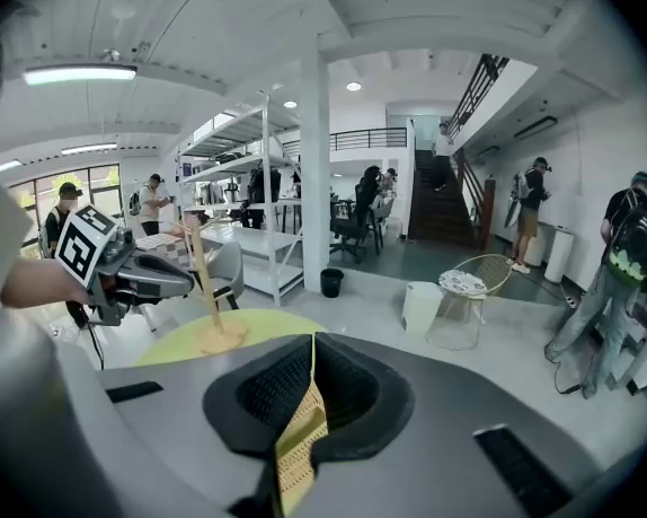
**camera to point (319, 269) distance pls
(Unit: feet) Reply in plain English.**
Point (319, 269) lies at roughly 6.1 ft from the camera.

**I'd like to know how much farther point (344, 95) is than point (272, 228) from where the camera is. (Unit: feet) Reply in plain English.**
Measured from the camera, point (344, 95) sits behind point (272, 228) by 10.5 ft.

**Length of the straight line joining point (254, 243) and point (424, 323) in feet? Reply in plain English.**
The direct distance between point (254, 243) and point (424, 323) works out to 6.0 ft.

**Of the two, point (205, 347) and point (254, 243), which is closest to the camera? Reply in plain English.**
Comparing point (205, 347) and point (254, 243), the smaller distance from the camera belongs to point (205, 347).

